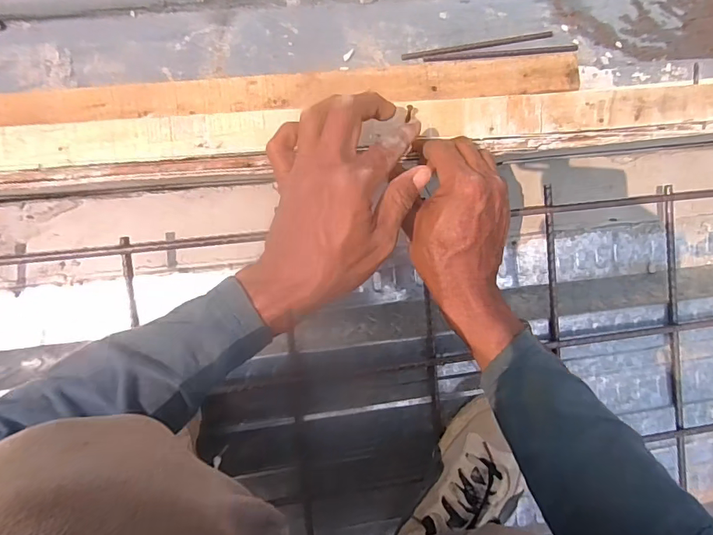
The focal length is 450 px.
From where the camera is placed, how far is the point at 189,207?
520mm

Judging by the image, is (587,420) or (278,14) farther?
(278,14)

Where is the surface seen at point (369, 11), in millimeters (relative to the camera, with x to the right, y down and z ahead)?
(24, -440, 737)

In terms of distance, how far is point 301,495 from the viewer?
20.37 inches

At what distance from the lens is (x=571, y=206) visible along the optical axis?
0.470 meters

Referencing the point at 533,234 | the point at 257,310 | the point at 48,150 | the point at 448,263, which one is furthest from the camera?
the point at 533,234

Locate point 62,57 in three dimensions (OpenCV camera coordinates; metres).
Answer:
(-0.481, -0.351, 0.770)

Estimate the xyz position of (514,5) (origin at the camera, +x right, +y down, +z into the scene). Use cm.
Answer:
(28.2, -46.6, 73.2)

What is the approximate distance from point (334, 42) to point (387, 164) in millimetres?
530

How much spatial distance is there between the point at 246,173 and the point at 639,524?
0.382 m

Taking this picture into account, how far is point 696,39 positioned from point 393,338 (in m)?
0.757

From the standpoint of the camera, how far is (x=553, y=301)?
19.42 inches

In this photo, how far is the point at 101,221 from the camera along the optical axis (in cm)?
52.0

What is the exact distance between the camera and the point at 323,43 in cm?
73.6

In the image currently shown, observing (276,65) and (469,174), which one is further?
(276,65)

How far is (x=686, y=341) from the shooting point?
51.5 centimetres

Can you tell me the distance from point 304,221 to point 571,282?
38.5cm

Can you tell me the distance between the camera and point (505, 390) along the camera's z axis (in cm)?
32.4

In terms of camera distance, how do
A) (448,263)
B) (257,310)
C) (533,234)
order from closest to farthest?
(257,310), (448,263), (533,234)

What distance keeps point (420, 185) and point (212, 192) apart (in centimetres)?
29.1

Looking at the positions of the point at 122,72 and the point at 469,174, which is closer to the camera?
the point at 469,174

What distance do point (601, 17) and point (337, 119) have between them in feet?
2.262

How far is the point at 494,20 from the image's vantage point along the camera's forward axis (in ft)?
2.382
